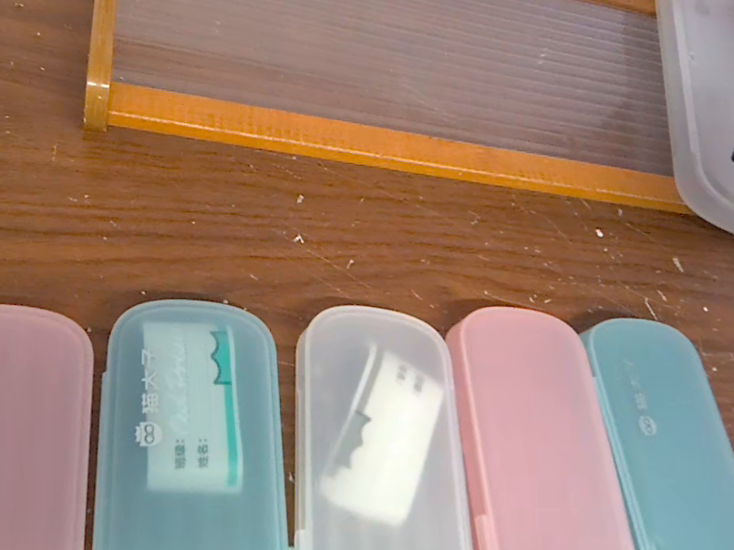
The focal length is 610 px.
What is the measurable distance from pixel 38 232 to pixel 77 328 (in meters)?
0.057

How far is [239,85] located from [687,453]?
29.4cm

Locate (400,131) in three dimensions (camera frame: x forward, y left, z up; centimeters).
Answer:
(37.7, -1.6, 8.0)

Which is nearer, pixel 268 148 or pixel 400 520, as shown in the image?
pixel 400 520

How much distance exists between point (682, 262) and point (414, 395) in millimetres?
239

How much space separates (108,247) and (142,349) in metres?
0.058

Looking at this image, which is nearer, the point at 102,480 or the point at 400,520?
the point at 102,480

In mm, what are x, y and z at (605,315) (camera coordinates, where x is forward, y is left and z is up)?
(400, -133, -22)

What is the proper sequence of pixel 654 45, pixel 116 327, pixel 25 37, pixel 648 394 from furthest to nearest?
1. pixel 654 45
2. pixel 648 394
3. pixel 25 37
4. pixel 116 327

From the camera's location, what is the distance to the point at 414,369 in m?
0.305

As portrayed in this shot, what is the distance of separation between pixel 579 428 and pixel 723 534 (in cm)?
8.6

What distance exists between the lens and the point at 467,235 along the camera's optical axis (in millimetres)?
377

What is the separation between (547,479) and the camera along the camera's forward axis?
31.1cm

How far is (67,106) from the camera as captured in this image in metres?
0.292

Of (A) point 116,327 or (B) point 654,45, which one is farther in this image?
(B) point 654,45

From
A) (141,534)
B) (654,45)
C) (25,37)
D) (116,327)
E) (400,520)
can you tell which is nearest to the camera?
(141,534)

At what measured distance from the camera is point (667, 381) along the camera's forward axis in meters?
0.371

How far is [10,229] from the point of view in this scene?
0.838ft

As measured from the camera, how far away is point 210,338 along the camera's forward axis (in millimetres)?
260

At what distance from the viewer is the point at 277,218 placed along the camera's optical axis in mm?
323

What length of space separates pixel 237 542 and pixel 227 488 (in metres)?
0.019

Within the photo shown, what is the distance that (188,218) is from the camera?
0.299 meters

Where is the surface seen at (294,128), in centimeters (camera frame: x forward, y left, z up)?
(32.4, 4.1, 7.2)
